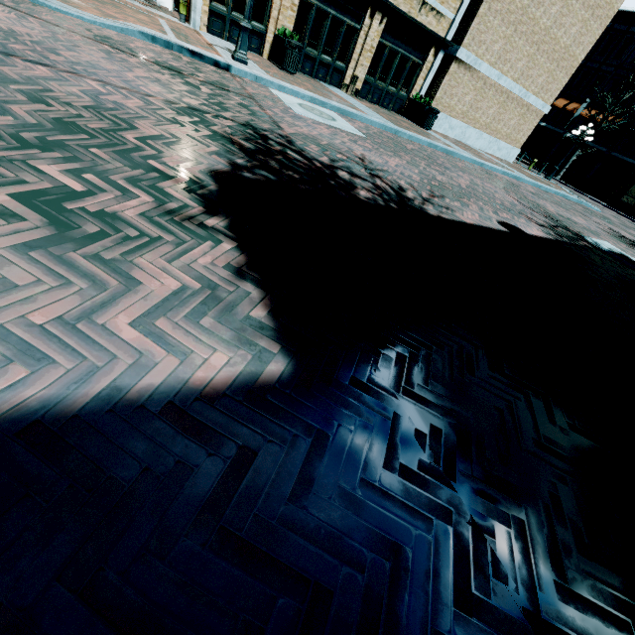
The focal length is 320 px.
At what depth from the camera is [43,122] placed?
8.71 ft

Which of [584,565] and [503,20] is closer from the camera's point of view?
[584,565]

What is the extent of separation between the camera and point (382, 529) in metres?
1.24

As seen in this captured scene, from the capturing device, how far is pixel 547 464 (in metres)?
1.83

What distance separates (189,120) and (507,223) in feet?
20.1

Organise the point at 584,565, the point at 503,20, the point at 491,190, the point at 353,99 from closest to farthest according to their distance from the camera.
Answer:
the point at 584,565
the point at 491,190
the point at 353,99
the point at 503,20

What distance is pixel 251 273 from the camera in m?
2.15

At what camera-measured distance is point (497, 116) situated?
19.3 m

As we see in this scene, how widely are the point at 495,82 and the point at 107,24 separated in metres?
19.4

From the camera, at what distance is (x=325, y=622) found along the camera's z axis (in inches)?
38.6

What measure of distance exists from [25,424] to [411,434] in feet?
5.24

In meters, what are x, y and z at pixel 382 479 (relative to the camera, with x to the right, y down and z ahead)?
(0.29, 0.71, 1.40)

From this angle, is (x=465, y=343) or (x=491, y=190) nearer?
(x=465, y=343)

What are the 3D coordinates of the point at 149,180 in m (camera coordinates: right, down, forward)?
(-1.37, -1.12, 2.58)

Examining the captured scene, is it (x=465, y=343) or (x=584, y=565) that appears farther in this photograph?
(x=465, y=343)

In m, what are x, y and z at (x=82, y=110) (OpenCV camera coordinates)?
(-2.30, -2.03, 3.11)

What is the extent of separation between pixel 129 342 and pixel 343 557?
48.8 inches

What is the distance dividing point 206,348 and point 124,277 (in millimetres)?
641

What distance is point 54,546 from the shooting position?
0.89 m

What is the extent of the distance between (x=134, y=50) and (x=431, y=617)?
8.58 m

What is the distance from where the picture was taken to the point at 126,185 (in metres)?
2.40

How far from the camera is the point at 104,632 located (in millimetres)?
815

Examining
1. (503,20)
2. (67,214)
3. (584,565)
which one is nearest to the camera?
(584,565)
